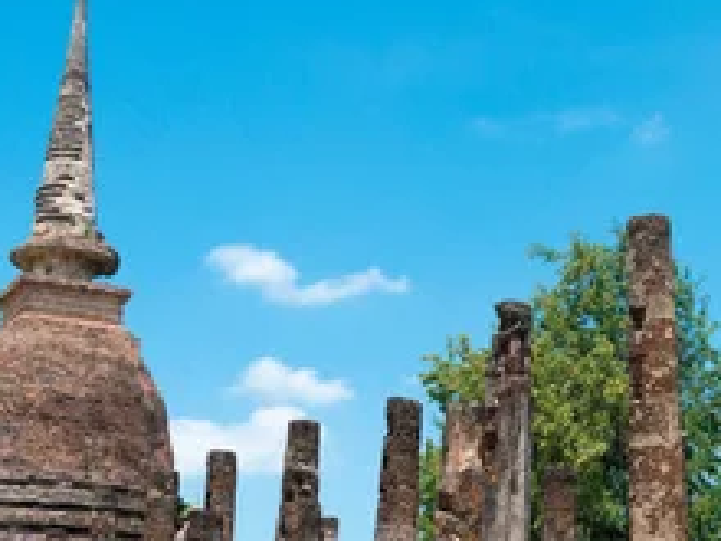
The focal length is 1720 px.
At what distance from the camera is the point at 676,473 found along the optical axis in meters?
16.8

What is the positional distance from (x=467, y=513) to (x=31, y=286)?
70.3 ft

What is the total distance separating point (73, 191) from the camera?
38.8m

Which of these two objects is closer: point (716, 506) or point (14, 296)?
point (716, 506)

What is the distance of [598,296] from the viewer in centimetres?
3198

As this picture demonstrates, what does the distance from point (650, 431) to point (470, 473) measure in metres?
2.02

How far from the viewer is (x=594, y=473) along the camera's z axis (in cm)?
2952

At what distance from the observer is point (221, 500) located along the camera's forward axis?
22645 mm

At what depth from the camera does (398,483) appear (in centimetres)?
1849

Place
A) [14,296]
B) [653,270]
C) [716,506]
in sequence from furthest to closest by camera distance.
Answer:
1. [14,296]
2. [716,506]
3. [653,270]

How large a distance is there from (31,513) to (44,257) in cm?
653

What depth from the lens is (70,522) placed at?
33.0m

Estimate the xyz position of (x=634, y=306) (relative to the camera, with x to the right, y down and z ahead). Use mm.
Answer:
(2755, 358, 17255)

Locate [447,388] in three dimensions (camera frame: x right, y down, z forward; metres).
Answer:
(1.63, 2.22, 32.40)

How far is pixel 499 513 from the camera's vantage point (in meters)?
19.7

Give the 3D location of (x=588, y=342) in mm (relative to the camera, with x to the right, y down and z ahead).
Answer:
(4167, 1315, 31421)

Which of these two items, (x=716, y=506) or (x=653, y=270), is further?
(x=716, y=506)

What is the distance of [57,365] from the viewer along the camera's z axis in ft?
115

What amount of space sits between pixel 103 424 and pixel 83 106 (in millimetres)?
9213

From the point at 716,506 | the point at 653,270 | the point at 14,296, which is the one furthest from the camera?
the point at 14,296

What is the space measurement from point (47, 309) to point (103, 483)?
475 centimetres

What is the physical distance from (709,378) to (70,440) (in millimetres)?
12465
